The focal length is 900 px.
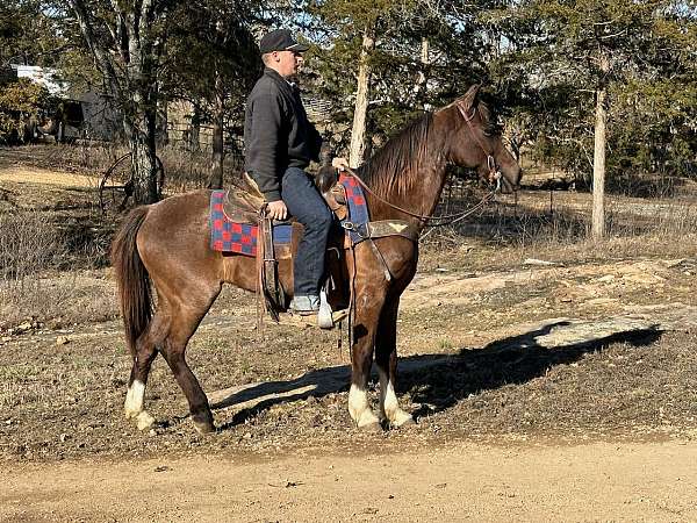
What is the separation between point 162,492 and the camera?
585cm

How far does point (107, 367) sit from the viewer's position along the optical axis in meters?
9.84

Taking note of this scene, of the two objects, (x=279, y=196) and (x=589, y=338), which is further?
(x=589, y=338)

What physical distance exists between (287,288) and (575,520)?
2879 millimetres

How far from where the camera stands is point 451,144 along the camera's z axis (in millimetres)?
7246

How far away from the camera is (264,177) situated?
6723mm

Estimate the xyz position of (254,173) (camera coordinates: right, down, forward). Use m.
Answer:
(-0.70, -0.65, 6.75)

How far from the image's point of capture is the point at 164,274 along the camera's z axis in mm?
7336

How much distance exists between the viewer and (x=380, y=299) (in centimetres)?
707

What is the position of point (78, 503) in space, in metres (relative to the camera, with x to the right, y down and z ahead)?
(-1.70, 1.53, 5.70)

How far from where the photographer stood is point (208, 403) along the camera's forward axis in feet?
25.1

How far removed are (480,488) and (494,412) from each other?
1.82 meters

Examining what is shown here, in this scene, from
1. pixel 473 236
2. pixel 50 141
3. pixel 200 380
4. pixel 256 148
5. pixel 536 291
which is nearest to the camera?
pixel 256 148

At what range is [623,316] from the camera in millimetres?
11523

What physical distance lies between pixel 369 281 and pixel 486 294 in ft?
23.4

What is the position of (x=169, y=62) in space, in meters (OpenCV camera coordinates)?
(-4.82, -5.35, 24.27)

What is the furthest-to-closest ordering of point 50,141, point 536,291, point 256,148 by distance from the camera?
1. point 50,141
2. point 536,291
3. point 256,148

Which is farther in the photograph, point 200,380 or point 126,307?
point 200,380

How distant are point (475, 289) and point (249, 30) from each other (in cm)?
1292

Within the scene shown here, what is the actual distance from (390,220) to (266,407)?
2.08 metres

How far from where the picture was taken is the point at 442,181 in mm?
7312

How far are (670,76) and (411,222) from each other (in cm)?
1578

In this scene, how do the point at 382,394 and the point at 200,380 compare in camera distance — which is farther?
the point at 200,380
